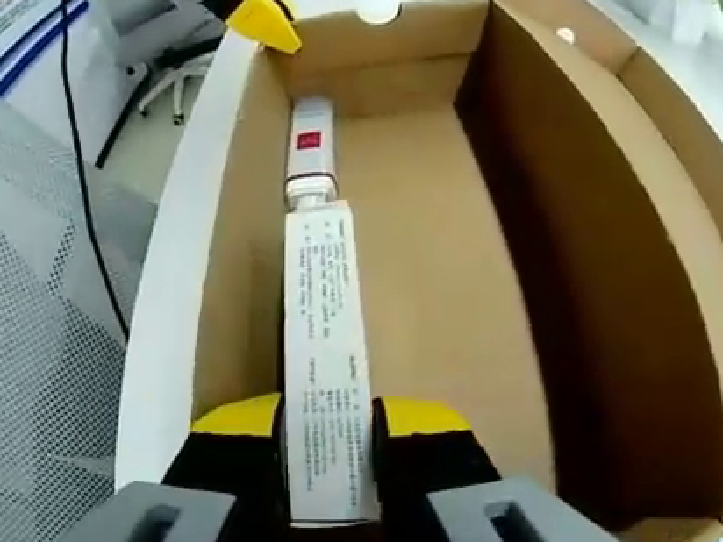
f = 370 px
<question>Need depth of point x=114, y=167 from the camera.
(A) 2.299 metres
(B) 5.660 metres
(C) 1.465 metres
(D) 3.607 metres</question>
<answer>(C)</answer>
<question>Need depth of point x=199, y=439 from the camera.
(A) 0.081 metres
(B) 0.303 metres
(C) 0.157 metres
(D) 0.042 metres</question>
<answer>(A)</answer>
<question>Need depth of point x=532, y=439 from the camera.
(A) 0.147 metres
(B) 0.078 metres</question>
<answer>(A)</answer>
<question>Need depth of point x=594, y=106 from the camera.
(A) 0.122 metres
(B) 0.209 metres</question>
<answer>(A)</answer>
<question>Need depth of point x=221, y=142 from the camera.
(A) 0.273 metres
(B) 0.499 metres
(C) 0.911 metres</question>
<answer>(A)</answer>
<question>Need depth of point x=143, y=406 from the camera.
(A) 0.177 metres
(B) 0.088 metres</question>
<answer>(A)</answer>
